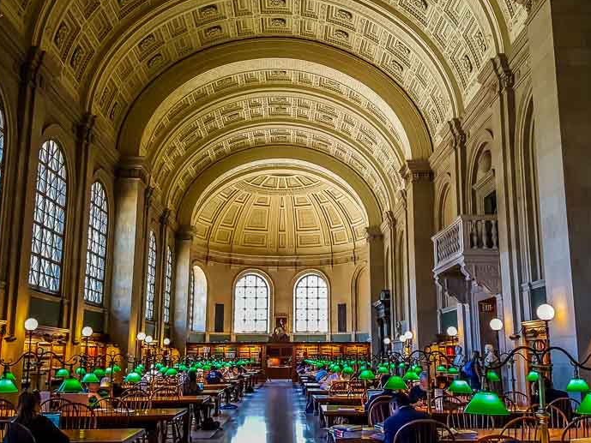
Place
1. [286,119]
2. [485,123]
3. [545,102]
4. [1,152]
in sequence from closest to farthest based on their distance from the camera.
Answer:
[545,102]
[1,152]
[485,123]
[286,119]

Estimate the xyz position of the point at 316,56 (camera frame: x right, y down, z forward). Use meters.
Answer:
(0.82, -6.33, 23.28)

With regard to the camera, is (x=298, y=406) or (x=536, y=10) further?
(x=298, y=406)

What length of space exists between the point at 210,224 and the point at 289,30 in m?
17.6

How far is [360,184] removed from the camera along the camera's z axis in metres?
32.1

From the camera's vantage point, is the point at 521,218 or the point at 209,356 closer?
the point at 521,218

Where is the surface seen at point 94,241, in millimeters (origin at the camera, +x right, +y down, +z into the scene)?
(-6788, 667, 20220)

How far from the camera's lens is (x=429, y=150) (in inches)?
890

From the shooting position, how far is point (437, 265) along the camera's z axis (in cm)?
1764

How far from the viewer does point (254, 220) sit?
3950 centimetres

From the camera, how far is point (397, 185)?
1069 inches

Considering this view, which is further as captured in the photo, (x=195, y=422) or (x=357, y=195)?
(x=357, y=195)

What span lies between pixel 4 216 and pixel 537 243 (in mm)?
11935

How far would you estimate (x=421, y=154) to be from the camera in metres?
22.6

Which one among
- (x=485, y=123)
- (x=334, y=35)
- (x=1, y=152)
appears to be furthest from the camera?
(x=334, y=35)

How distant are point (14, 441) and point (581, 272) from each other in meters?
8.88

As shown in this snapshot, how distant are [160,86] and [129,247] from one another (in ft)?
20.1

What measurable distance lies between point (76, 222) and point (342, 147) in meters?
15.9

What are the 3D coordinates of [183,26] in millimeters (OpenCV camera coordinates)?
(-3913, -6804, 20963)

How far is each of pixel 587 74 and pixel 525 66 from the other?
315cm

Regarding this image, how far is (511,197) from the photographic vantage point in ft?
47.2

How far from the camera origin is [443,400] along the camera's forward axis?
977 cm

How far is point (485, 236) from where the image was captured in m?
15.3
